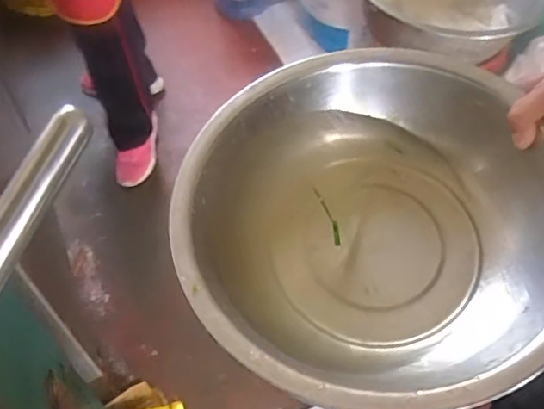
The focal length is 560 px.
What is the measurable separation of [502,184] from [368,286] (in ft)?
0.472

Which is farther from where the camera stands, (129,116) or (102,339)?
(129,116)

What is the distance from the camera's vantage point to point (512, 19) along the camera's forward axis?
4.424 feet

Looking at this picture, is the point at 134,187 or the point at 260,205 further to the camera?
the point at 134,187

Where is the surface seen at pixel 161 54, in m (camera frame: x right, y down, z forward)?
(-0.369, -0.498, 1.884)

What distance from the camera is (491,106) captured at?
521mm

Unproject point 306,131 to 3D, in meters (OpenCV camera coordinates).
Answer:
(0.036, -0.075, 0.578)

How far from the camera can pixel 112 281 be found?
4.666 ft

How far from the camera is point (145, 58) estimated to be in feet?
6.018

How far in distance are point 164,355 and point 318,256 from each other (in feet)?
2.998

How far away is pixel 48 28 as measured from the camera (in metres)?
1.936

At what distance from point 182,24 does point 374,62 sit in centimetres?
158.5

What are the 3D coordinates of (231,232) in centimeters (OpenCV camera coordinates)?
(-3.7, 2.5, 51.2)

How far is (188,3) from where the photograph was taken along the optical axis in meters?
2.090

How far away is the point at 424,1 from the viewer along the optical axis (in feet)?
4.576

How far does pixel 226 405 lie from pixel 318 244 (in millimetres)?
865

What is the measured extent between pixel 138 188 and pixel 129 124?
214 millimetres

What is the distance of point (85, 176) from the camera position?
1572 mm

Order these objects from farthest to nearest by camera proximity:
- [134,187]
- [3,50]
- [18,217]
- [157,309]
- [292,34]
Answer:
1. [292,34]
2. [3,50]
3. [134,187]
4. [157,309]
5. [18,217]

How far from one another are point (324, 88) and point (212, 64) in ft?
4.744

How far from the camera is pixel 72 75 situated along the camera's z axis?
1.940 metres

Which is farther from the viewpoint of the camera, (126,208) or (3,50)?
(3,50)

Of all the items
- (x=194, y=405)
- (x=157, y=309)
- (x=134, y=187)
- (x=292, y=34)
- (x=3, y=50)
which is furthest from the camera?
(x=292, y=34)
